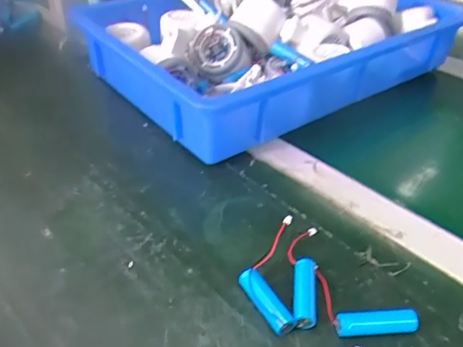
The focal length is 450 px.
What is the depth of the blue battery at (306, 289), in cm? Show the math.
Opposite edges: (304, 258), (304, 329)
Actual size: about 5.0 cm
Apparent size = 329 - 258 = 71 px
Distance from the camera = focal length * actual size / apparent size = 450 * 5.0 / 71 = 31.7 cm
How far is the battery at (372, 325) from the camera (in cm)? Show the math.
Opposite edges: (336, 326), (419, 320)
Actual size: about 5.5 cm
Apparent size = sqrt((419 - 336)^2 + (326 - 320)^2) = 83 px
Distance from the camera = focal length * actual size / apparent size = 450 * 5.5 / 83 = 29.8 cm
